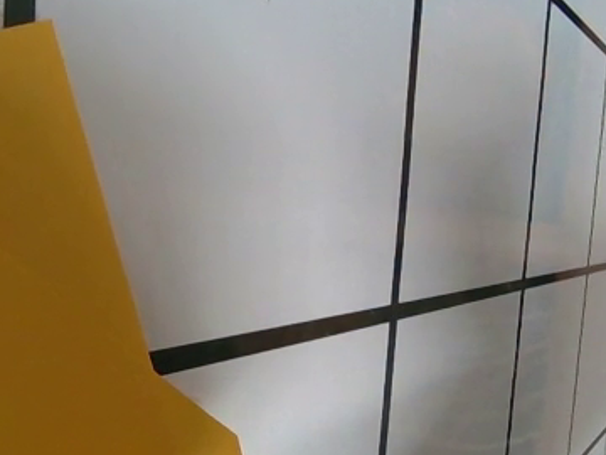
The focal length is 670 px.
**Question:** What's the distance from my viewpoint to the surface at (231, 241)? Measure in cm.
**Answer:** Estimated at 10.7 cm.

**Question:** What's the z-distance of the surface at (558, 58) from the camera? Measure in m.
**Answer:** Roughly 0.251 m.

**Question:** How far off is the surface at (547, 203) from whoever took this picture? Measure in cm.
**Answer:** I'd estimate 25.6 cm.

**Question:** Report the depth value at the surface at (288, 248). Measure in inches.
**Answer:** It's roughly 4.7 in from the lens.

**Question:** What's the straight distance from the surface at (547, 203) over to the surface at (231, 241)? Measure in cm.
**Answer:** approx 18.1 cm

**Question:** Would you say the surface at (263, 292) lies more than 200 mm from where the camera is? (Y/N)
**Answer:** N

